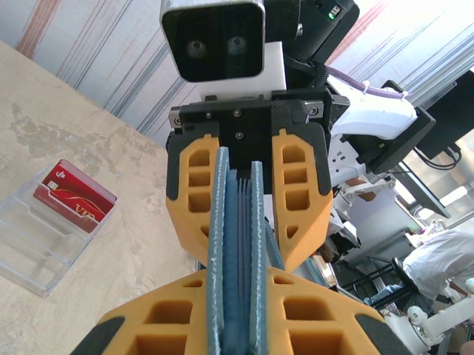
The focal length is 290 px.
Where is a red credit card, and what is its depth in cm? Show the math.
Position in the image: (68, 191)
Edge pixels: (47, 175), (104, 218)
Size in pixels = sqrt((104 - 47)^2 + (218 - 175)^2) = 71 px
True size ≈ 8.8 cm
Depth = focal length * true size / size in pixels = 290 * 8.8 / 71 = 35.9 cm
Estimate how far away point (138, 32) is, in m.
0.625
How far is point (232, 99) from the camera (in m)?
0.175
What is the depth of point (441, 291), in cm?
210.3
